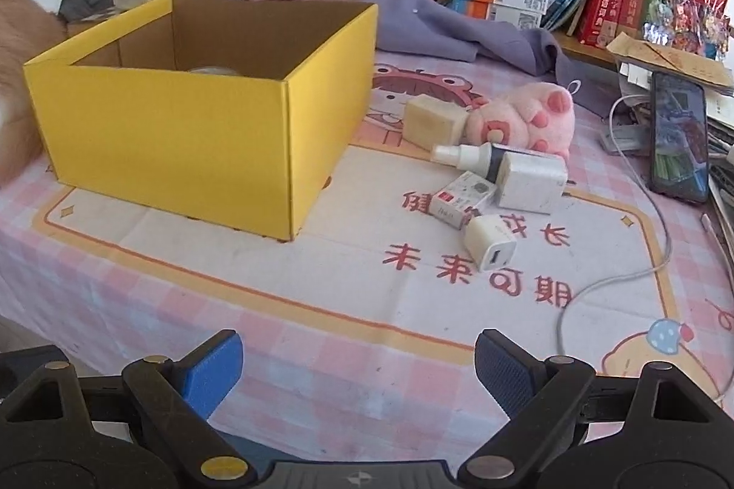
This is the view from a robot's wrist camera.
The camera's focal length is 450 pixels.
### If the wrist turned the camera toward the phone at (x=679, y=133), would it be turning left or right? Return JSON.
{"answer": "right"}

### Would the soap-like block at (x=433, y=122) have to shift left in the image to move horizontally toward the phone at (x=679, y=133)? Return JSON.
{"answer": "no"}

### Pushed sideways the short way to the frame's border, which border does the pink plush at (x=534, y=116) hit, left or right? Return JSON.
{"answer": "right"}

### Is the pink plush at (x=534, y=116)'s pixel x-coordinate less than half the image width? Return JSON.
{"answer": "no"}

